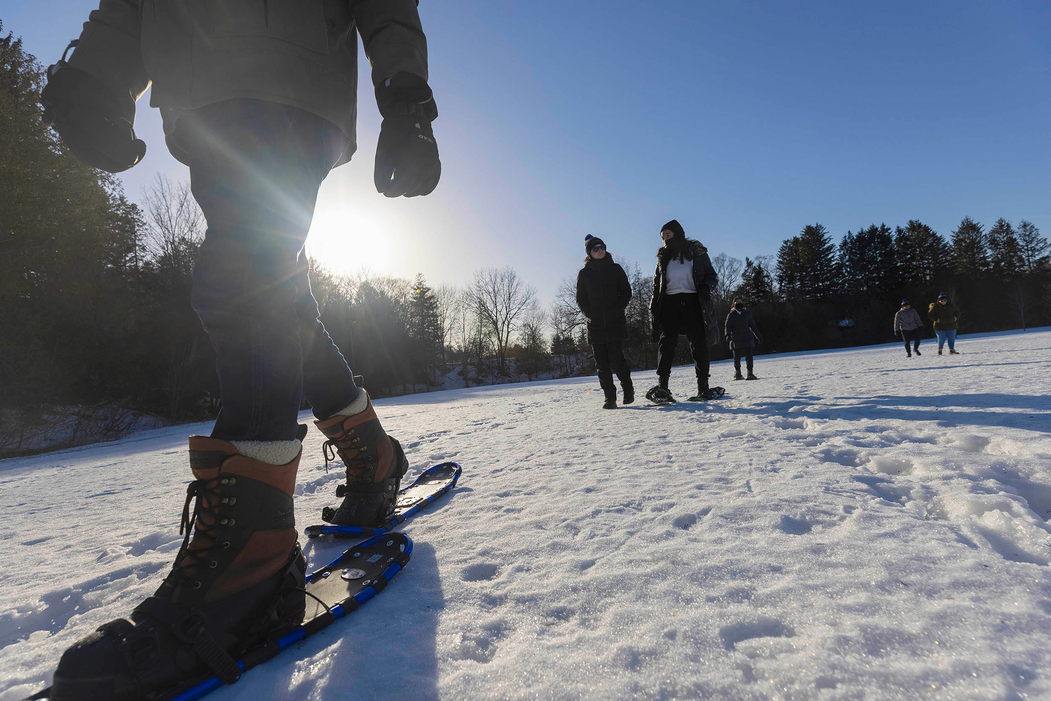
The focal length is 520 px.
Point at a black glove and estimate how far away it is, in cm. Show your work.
Position in the image: (90, 119)
Edge pixels: (47, 68), (132, 165)
Size in pixels = sqrt((132 - 47)^2 + (165 - 68)^2) = 129 px
True size: about 21.3 cm
Depth = focal length * true size / size in pixels = 520 * 21.3 / 129 = 85.9 cm
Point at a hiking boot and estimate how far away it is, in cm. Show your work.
Position in the image: (363, 467)
Edge pixels: (361, 390), (369, 526)
Size in pixels = sqrt((369 - 361)^2 + (526 - 390)^2) = 136 px
True size: about 26.9 cm
Depth = focal length * true size / size in pixels = 520 * 26.9 / 136 = 102.9 cm
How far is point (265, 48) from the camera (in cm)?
79.8
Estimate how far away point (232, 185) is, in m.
0.777
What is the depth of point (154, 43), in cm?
81.1
